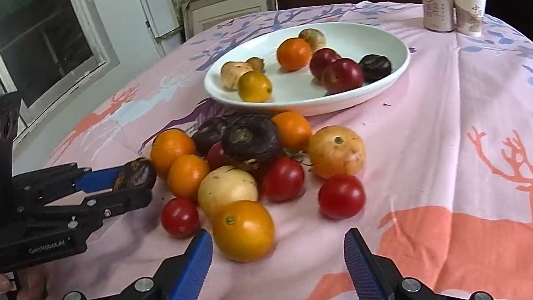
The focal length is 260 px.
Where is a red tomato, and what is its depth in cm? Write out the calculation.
Position in the image: (342, 192)
Edge pixels: (318, 202), (364, 191)
Apparent size = √((364 − 318)² + (202 − 191)²) = 47 px
True size ≈ 2.9 cm
Distance from the camera = focal length × true size ÷ apparent size = 260 × 2.9 ÷ 47 = 16.0 cm
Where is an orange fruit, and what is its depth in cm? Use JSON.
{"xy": [295, 53], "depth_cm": 30.8}
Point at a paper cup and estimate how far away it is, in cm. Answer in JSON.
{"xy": [470, 4], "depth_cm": 30.8}
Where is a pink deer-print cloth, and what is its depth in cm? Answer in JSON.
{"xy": [489, 177], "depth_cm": 15.2}
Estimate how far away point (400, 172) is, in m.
0.179
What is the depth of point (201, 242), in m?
0.104
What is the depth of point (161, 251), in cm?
17.5
